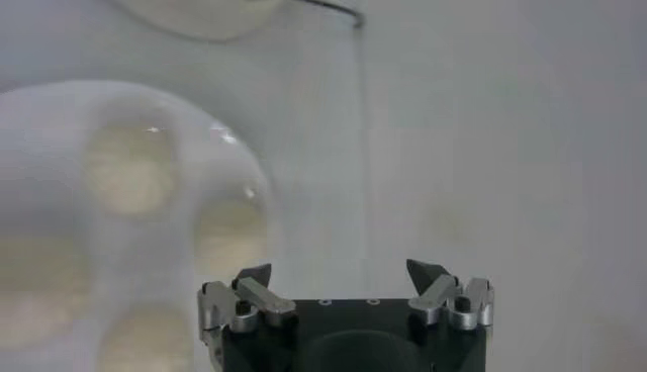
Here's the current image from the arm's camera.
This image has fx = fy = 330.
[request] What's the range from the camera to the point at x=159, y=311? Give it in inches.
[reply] 12.5 inches
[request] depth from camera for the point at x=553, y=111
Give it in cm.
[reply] 39.8 centimetres
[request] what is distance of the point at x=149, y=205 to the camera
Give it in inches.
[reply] 12.8 inches
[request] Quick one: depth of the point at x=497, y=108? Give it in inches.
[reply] 17.4 inches
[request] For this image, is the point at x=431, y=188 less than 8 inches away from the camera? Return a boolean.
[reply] False
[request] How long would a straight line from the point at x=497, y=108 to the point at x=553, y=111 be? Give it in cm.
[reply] 6.4 centimetres
